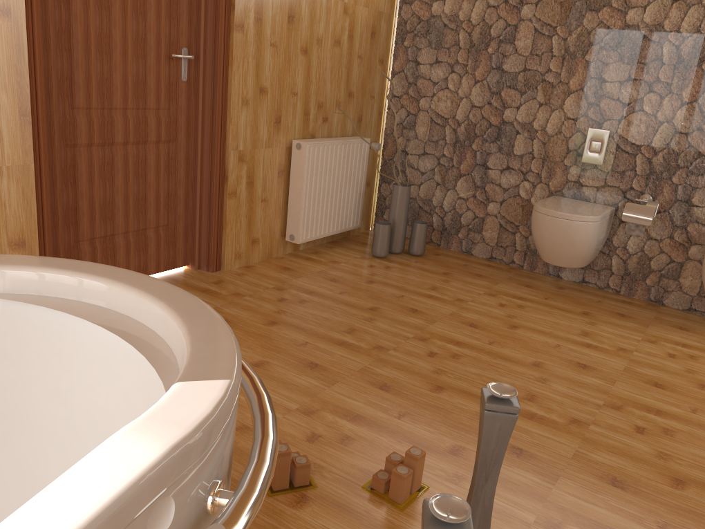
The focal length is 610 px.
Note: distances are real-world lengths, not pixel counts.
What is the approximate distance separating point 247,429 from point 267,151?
186cm

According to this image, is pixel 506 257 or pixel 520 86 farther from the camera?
pixel 506 257

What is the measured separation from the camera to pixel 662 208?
3429 mm

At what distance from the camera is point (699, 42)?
3.18 meters

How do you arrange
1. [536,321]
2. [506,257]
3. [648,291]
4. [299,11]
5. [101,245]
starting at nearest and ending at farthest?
[101,245] → [536,321] → [299,11] → [648,291] → [506,257]

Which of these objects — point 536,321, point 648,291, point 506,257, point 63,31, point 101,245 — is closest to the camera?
point 63,31

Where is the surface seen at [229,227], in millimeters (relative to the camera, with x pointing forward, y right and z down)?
(3291, -662, -197)

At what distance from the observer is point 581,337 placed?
2960mm

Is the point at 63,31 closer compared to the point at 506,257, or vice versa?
the point at 63,31

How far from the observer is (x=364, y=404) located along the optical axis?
2.17m

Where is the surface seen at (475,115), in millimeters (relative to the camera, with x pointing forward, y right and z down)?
(3924, 785, -951)

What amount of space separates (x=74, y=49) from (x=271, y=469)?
2248 mm

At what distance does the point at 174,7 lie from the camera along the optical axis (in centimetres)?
285

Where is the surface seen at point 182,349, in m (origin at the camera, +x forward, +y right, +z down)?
(0.97, -0.27, 0.13)

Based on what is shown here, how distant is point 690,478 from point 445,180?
101 inches

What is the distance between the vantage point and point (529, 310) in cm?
325

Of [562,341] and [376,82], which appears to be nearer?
[562,341]

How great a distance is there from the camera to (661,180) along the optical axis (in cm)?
340

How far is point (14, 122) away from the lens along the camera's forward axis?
2220 mm

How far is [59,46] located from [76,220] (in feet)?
2.38

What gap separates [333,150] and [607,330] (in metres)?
1.84

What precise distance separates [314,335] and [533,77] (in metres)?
2.15

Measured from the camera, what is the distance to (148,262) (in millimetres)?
3092
